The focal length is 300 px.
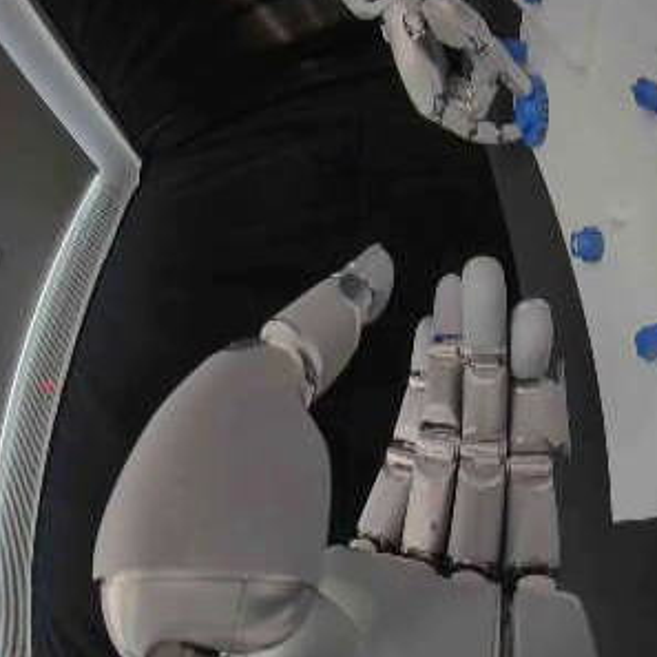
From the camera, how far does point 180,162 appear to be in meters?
1.397

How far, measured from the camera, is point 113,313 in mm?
1135

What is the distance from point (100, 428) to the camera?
3.014 feet

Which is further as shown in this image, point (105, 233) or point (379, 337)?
point (105, 233)

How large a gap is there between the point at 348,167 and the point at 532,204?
70.9 centimetres

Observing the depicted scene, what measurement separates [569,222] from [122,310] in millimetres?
1406

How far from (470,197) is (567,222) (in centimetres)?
58.6

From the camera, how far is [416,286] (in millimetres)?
693

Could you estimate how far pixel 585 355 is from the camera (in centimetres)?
20.2

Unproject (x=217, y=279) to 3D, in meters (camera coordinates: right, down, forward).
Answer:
(-0.359, -0.132, 0.948)

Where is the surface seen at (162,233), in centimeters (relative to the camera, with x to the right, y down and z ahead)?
(-72.3, -34.9, 119.8)

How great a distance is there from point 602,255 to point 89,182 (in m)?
1.982

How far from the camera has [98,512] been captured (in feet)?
2.566

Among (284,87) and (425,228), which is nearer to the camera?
(425,228)

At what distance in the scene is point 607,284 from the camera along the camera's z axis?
156 millimetres

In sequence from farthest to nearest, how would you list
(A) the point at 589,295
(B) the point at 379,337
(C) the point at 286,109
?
(C) the point at 286,109 → (B) the point at 379,337 → (A) the point at 589,295

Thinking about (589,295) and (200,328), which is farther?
(200,328)

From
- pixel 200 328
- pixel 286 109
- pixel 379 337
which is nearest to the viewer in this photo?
pixel 379 337

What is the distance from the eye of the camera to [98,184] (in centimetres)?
134.2

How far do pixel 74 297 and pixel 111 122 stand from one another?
2.608 feet

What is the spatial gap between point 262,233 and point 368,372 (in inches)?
21.07

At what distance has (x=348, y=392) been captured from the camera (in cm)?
64.2

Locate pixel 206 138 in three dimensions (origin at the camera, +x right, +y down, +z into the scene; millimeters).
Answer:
(-618, -790, 1382)
